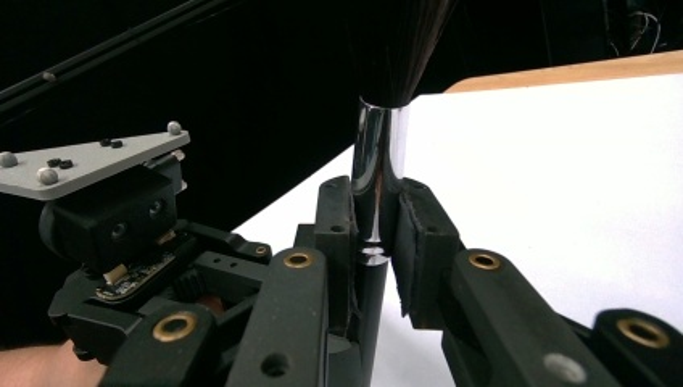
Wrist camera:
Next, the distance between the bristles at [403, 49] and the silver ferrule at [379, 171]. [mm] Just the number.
30
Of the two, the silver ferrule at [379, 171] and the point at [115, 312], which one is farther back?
point at [115, 312]
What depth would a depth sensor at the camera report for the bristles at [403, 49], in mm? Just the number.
67
